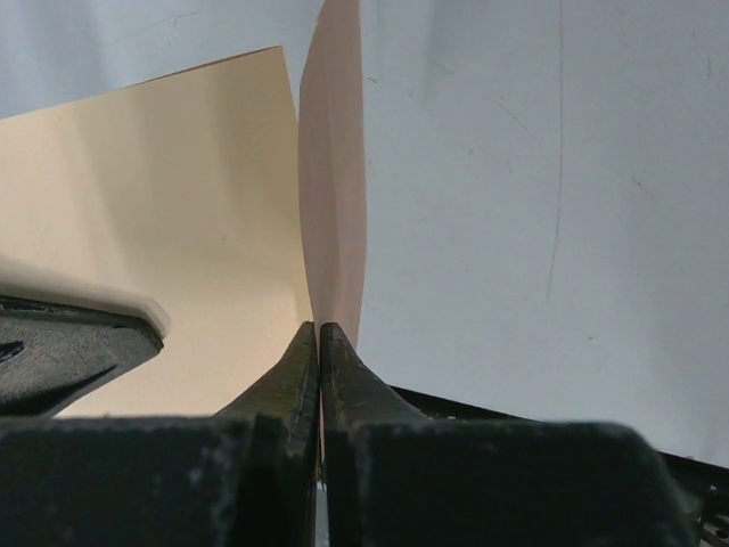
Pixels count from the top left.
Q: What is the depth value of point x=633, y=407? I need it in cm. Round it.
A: Depth: 33 centimeters.
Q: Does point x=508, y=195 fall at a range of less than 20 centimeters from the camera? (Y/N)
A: N
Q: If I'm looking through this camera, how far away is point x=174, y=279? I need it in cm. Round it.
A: Close to 14 centimeters.
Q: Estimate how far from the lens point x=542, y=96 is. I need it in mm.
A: Around 295 millimeters.
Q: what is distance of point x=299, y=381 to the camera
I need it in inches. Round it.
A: 4 inches, roughly.
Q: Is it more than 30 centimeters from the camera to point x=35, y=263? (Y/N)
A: N
